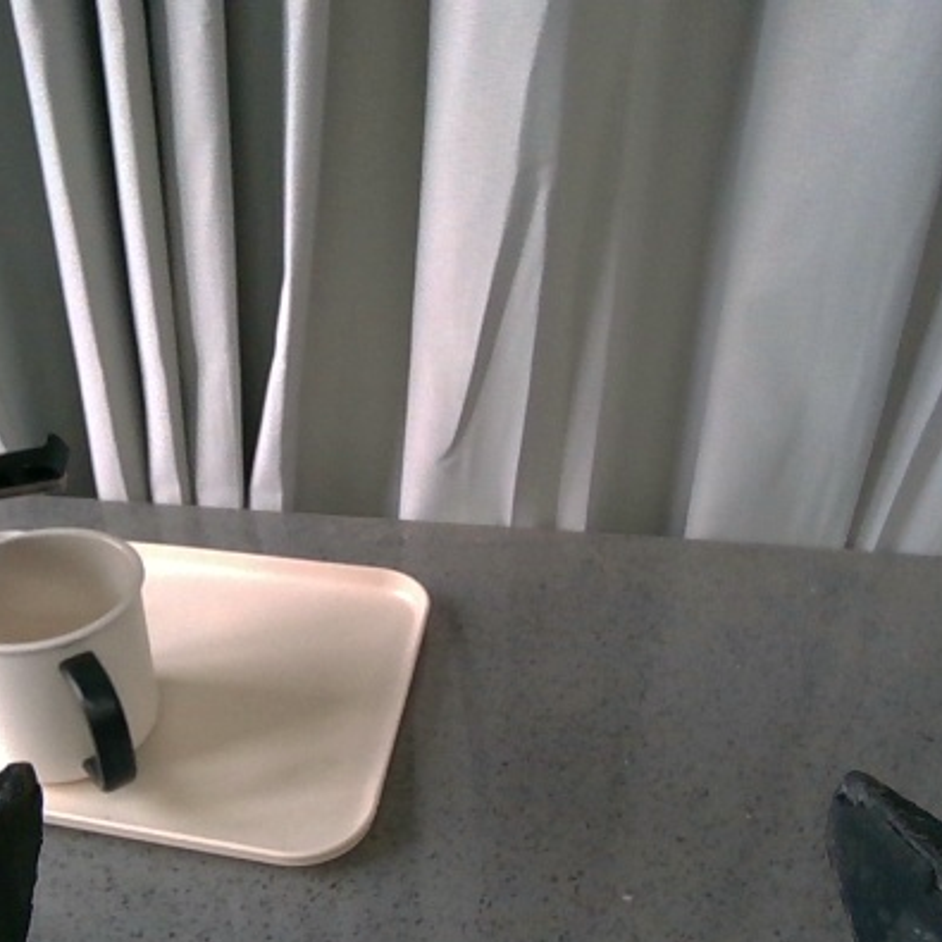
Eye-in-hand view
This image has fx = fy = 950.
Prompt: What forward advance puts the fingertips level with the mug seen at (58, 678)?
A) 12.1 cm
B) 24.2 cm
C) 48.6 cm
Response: B

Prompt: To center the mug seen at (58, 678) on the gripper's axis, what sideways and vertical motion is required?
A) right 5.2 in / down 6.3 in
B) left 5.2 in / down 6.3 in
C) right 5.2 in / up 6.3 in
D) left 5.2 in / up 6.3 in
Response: B

